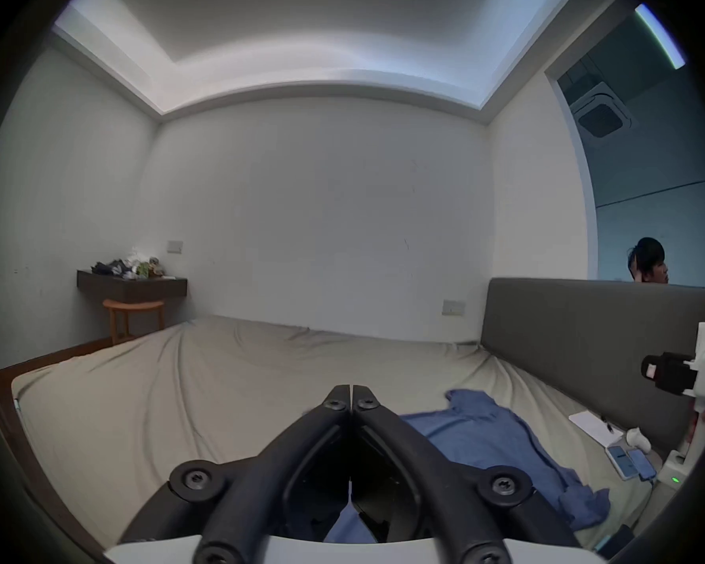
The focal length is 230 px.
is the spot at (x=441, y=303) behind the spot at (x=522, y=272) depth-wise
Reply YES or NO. YES.
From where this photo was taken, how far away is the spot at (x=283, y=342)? Depth: 1.15 m.
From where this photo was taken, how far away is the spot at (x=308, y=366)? Close to 0.90 m.
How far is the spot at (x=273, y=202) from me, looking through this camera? Somewhere near 1.47 m.
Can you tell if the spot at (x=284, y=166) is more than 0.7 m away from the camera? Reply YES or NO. YES.
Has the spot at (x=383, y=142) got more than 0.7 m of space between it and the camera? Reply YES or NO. YES.
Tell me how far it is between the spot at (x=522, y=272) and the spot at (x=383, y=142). Just about 1.31 m.
